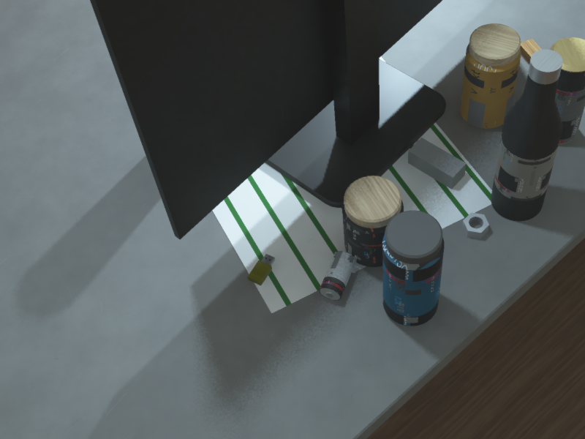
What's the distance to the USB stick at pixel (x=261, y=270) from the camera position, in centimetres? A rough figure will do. 100
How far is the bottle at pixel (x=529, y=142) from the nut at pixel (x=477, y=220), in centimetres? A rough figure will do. 14
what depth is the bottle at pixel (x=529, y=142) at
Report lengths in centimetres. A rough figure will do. 90
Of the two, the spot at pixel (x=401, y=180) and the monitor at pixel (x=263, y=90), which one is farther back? spot at pixel (x=401, y=180)
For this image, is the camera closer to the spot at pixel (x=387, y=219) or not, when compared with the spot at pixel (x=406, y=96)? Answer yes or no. Yes
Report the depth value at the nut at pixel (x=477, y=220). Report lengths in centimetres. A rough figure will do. 101
